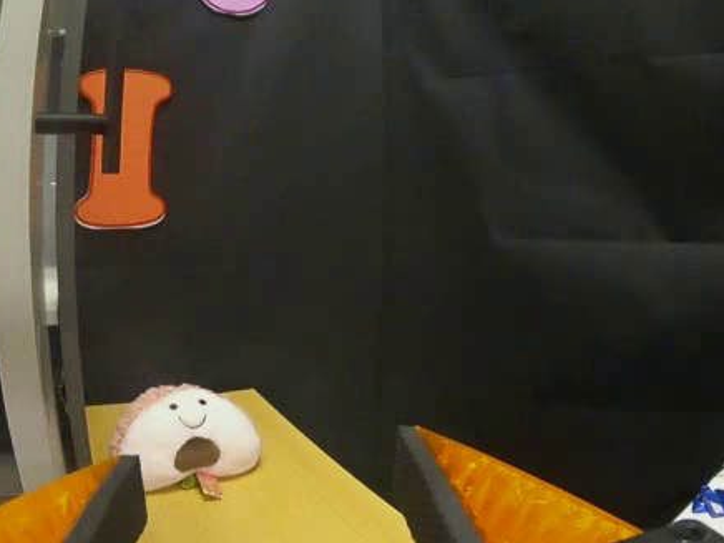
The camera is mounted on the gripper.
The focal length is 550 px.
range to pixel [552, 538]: 9.2 cm
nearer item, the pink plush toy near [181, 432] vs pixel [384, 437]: The pink plush toy near [181, 432]
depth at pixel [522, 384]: 96.8 cm
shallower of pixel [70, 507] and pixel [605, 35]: Pixel [70, 507]
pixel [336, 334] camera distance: 105.5 cm
